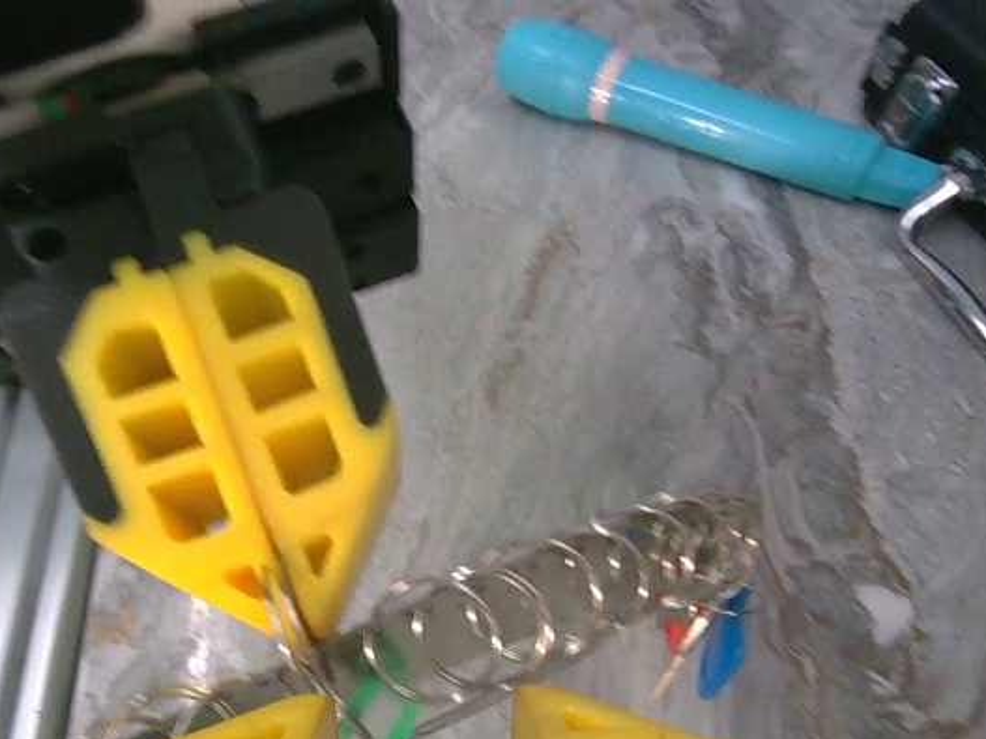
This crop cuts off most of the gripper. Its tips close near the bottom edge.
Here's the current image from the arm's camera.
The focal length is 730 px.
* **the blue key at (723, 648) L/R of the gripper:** right
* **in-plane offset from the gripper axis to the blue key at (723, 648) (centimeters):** 10.3 right and 9.5 down
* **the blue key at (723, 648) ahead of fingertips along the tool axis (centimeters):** 12.5
